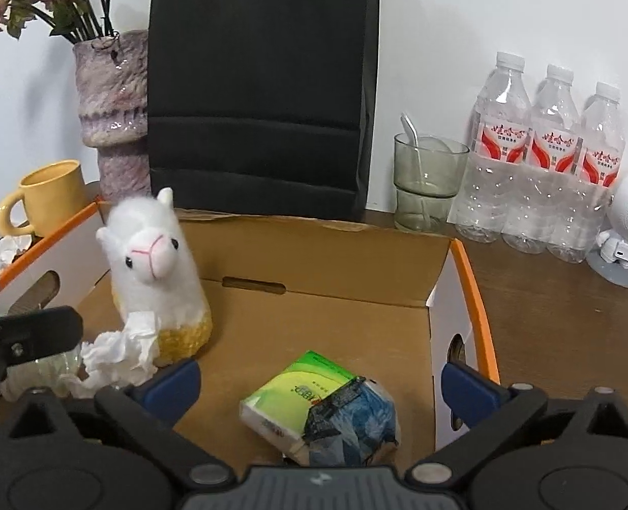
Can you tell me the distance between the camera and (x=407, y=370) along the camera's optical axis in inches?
10.08

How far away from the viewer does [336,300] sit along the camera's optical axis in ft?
1.054

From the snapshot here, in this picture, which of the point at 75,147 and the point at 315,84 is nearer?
the point at 315,84

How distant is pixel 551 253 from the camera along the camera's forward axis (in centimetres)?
41.7

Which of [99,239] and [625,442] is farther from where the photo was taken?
[99,239]

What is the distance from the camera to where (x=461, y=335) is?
0.713ft

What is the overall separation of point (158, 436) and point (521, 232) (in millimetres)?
463

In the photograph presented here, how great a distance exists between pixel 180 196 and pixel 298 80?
20.1 cm

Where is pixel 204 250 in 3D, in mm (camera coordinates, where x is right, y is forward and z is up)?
(-97, 325, 5)

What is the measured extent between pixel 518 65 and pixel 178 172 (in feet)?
1.333

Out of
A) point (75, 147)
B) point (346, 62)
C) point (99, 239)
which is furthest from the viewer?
point (75, 147)

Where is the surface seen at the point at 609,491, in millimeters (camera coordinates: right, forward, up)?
(48, 38, -38)

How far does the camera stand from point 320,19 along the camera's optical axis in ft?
0.983

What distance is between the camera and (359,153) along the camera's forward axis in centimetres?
35.2

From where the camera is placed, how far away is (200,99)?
37.5 cm

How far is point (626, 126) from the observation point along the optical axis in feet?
1.098

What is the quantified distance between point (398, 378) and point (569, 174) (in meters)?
0.308

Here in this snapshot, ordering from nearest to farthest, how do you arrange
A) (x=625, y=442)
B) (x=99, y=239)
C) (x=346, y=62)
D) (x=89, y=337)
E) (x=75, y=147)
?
(x=625, y=442) < (x=99, y=239) < (x=89, y=337) < (x=346, y=62) < (x=75, y=147)

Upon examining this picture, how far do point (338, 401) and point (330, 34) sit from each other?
301mm

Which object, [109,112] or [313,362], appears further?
[109,112]

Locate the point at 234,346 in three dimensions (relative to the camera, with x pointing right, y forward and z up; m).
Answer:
(-0.060, 0.273, -0.068)

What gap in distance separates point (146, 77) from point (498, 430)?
0.456 meters

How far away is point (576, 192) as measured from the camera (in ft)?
1.173
